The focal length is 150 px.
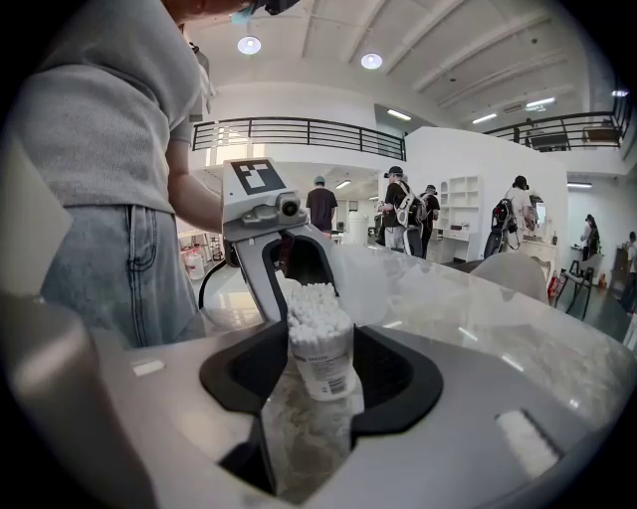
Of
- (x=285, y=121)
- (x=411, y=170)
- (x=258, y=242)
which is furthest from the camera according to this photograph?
(x=411, y=170)

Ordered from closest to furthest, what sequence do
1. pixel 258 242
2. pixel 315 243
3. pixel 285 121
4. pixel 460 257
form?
pixel 258 242 → pixel 315 243 → pixel 460 257 → pixel 285 121

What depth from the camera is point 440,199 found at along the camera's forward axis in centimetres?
287.2

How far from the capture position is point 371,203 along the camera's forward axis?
324.33 inches

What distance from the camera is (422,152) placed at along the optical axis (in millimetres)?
3142

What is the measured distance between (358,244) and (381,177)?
4099 millimetres

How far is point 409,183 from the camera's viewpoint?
3.822 meters

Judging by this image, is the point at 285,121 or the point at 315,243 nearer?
the point at 315,243

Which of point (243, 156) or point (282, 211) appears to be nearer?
point (282, 211)

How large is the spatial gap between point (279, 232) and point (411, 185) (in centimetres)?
483.2

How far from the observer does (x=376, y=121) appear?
162.33 inches

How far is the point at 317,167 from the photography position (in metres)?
3.696

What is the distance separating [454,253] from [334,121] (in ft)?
14.717

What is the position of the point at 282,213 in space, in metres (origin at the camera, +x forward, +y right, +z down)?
(0.160, -0.044, -0.041)

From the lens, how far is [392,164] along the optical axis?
376.3 centimetres

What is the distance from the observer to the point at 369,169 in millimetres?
3740

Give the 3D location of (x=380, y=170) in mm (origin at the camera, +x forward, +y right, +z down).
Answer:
(3740, 1630, -2229)

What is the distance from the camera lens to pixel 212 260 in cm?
333.5

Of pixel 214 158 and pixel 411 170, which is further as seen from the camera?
pixel 411 170

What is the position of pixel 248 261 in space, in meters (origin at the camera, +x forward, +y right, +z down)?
(0.131, -0.068, 0.011)

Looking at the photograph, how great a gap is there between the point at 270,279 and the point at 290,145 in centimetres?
397.7

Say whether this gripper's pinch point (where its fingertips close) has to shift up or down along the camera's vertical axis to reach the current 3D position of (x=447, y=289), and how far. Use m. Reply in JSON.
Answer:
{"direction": "down", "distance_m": 0.038}

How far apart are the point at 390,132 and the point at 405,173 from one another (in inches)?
79.40

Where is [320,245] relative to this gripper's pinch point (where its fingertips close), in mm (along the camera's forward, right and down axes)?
(64, 6, -59)

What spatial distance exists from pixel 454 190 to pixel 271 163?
3.876 meters

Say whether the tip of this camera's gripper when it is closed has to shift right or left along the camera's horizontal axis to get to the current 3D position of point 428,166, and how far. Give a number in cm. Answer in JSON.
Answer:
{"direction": "right", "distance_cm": 271.3}

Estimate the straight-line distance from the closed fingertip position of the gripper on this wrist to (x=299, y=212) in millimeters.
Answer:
119
